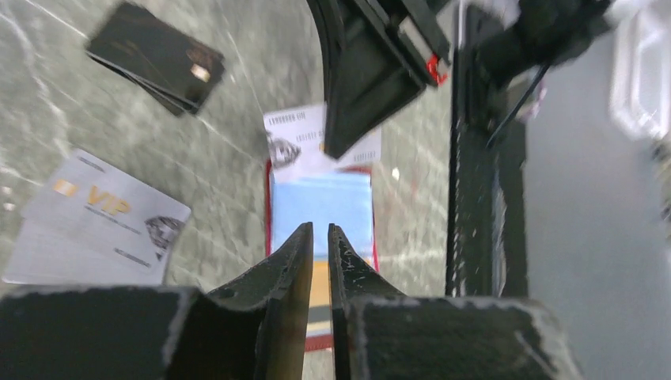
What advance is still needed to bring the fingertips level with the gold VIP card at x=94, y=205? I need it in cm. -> Around 5.5 cm to go.
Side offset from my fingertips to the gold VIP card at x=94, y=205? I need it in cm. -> Looks like 15.7 cm to the left.
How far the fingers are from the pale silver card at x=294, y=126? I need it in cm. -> The fingertips are 11.0 cm from the pale silver card at x=294, y=126.
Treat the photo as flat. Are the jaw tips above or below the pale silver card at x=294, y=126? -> In the photo, the jaw tips are below the pale silver card at x=294, y=126.
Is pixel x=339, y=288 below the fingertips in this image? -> Yes.
